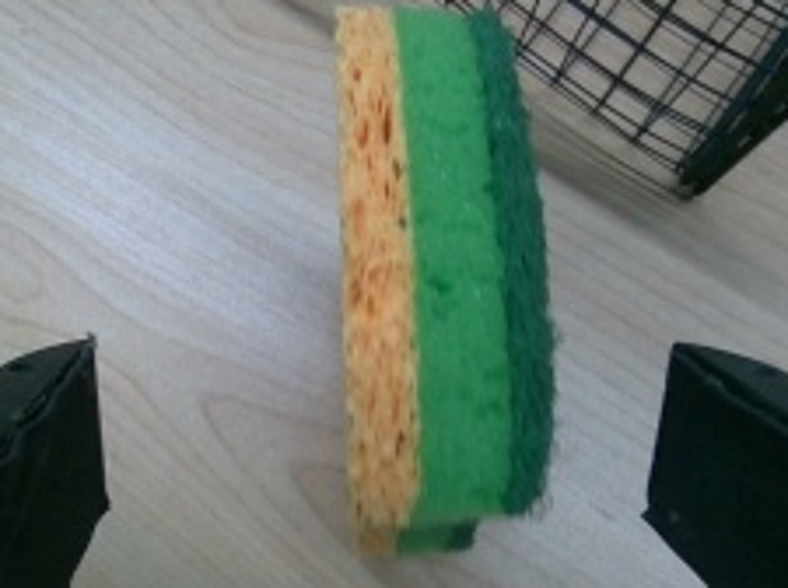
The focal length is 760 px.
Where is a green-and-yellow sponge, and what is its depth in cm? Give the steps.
Position in the image: (450, 327)
Edges: (343, 281), (542, 276)
Size in the image = sqrt((542 - 343)**2 + (281 - 276)**2) = 199 px
Actual size ~ 2.4 cm
Distance from the camera = focal length * actual size / size in the image = 760 * 2.4 / 199 = 9.2 cm
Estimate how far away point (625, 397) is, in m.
0.189
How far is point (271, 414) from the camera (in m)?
0.192
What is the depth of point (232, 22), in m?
0.218
